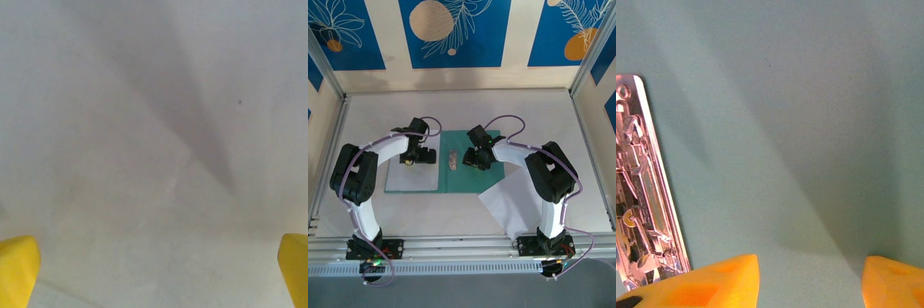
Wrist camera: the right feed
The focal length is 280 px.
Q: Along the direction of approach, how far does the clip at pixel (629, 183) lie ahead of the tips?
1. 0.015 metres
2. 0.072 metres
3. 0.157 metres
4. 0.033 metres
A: 4.
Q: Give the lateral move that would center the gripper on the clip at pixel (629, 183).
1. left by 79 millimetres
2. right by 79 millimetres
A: 1.
